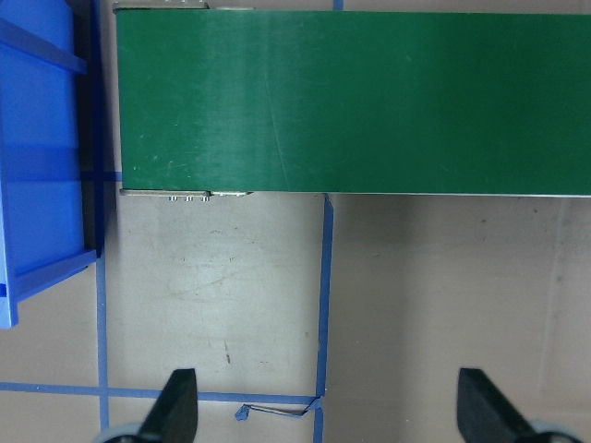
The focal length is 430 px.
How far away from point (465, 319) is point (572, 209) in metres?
0.158

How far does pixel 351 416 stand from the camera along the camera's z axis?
0.475 meters

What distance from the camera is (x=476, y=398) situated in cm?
12.9

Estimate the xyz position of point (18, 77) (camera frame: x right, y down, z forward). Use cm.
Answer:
(-22.1, -11.5, 33.8)

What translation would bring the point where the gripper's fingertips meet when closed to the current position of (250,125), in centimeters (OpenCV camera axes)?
(-5.3, -14.1, 20.6)

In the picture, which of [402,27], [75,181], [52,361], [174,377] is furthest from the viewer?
[52,361]

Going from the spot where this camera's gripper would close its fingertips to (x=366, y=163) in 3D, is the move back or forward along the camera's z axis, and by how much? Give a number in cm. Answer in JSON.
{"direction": "forward", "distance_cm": 20.8}

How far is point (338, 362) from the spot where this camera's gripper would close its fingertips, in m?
0.322

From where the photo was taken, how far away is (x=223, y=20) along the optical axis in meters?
0.356

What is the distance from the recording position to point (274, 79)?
1.185 ft

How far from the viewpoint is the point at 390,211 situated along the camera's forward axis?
0.444 meters

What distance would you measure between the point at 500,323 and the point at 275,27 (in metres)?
0.373

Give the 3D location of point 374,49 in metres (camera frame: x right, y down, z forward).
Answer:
(0.064, -0.145, 0.357)

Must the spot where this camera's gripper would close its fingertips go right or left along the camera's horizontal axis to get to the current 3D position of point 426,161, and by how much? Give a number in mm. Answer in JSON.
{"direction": "right", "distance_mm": 97}

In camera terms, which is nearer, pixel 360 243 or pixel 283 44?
pixel 283 44

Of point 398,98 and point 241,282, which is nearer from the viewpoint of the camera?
point 398,98

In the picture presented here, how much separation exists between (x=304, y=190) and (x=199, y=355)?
0.229 m

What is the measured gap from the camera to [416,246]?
1.472 ft

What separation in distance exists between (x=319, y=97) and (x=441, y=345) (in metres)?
0.293

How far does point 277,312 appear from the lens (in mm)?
461

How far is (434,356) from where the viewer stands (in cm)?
46.4

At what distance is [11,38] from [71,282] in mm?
250

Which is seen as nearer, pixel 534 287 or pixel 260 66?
pixel 260 66

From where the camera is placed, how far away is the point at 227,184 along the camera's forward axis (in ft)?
1.220

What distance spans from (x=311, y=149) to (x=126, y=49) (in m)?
0.177

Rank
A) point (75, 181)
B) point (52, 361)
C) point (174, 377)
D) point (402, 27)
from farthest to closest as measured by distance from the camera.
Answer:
point (52, 361), point (75, 181), point (402, 27), point (174, 377)

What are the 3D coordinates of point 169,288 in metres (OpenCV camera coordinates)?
(-0.138, 0.070, 0.460)
